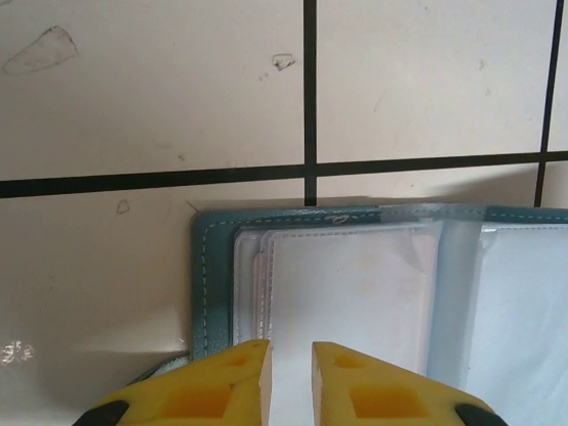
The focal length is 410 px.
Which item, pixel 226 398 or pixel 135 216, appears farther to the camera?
pixel 135 216

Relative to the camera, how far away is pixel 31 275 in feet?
0.313

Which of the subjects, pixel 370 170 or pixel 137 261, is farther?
pixel 370 170

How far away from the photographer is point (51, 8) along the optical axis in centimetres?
8.7

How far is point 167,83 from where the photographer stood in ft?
0.325

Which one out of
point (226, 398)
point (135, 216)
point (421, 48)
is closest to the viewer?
point (226, 398)

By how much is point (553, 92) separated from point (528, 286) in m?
0.075

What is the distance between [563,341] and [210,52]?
0.487 feet

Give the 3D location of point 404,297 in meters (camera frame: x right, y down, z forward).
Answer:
(0.039, 0.028, 0.131)

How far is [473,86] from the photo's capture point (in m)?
0.135

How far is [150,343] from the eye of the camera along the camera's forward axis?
0.109 m

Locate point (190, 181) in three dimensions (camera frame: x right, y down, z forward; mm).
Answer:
(-24, -8, 106)

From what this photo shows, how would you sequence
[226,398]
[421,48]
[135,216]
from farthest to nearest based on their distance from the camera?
[421,48], [135,216], [226,398]

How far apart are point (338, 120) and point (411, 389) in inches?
3.02

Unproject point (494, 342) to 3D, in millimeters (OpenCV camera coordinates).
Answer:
(72, 44, 137)

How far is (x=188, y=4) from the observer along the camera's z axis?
0.098m

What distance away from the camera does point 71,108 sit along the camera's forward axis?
0.303 ft

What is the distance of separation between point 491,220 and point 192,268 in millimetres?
95

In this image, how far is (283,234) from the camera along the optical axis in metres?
0.111

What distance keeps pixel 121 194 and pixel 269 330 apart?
55 mm

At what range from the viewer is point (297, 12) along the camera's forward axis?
0.355 ft

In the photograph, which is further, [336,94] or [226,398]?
[336,94]
